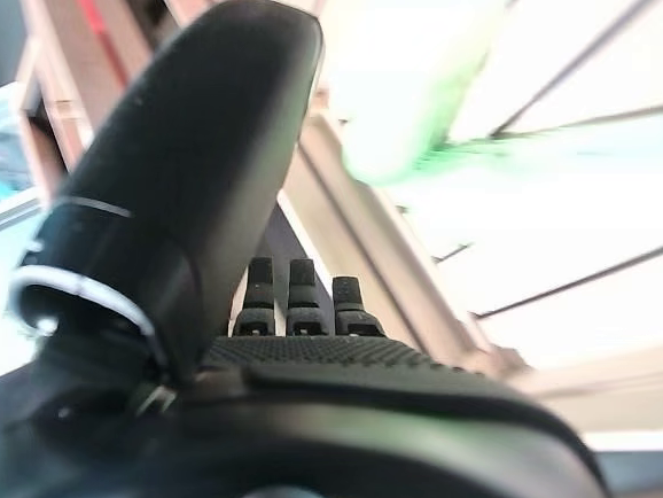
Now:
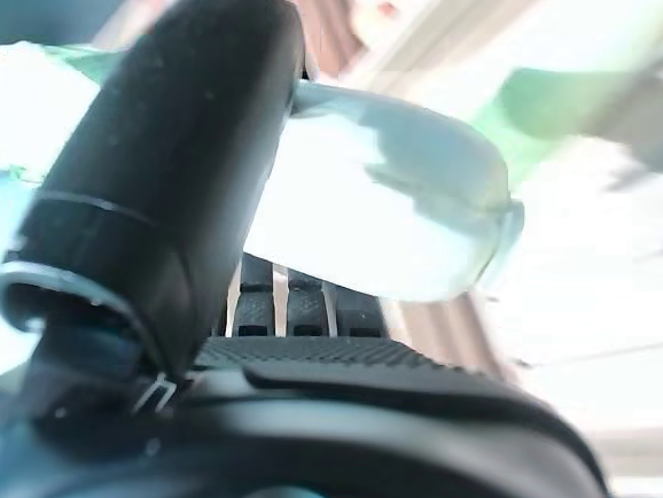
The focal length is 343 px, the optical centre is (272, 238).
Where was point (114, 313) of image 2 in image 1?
on the gripper
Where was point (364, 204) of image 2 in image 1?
hidden
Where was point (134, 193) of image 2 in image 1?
on the gripper
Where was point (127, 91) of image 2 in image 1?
on the gripper
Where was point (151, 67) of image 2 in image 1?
on the gripper
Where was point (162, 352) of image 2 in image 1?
on the gripper
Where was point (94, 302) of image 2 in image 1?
on the gripper
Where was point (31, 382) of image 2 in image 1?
on the gripper
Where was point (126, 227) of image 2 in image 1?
on the gripper
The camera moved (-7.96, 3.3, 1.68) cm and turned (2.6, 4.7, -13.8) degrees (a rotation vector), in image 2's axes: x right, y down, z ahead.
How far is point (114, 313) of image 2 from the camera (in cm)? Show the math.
In image 1: it moves with the camera, so can't triangulate
Depth by eye ≈ 5.2 cm
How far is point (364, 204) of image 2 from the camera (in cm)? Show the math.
In image 1: hidden, so can't triangulate
Depth by eye ≈ 9.8 cm
